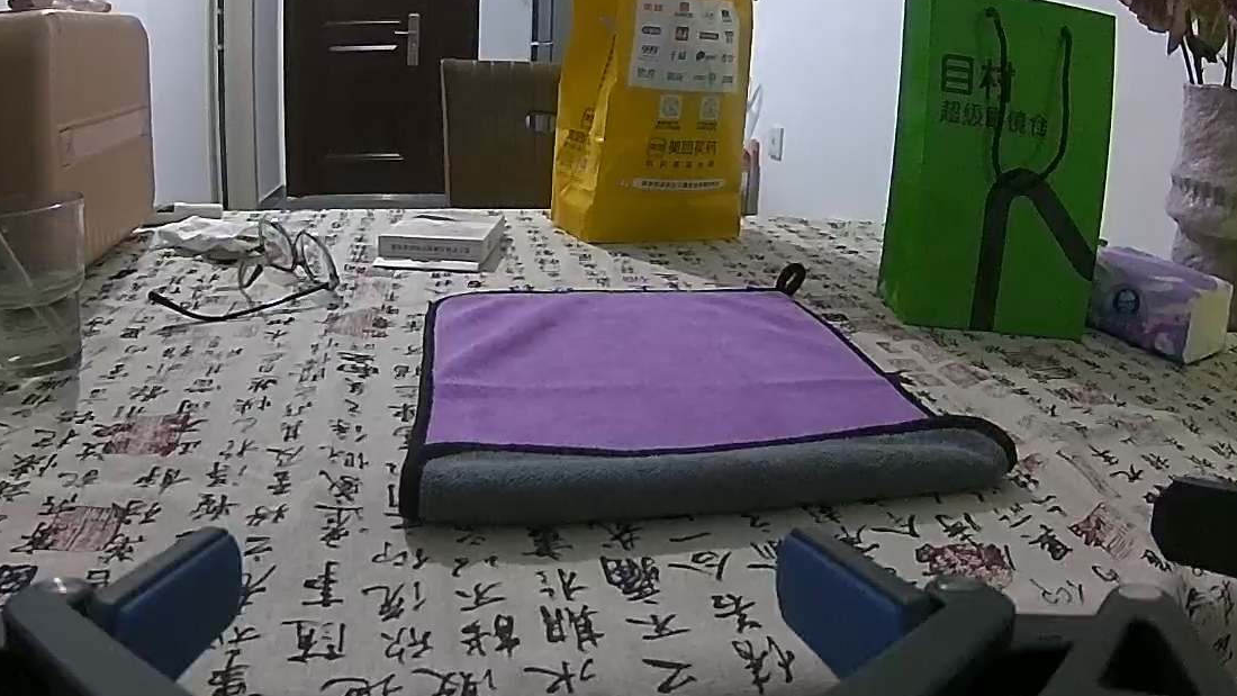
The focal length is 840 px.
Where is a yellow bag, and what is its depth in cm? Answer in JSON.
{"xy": [662, 8], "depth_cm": 74.0}
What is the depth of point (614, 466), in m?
0.348
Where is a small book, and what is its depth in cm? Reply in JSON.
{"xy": [425, 242], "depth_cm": 73.5}
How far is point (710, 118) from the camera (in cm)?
79.4
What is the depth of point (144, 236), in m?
0.817
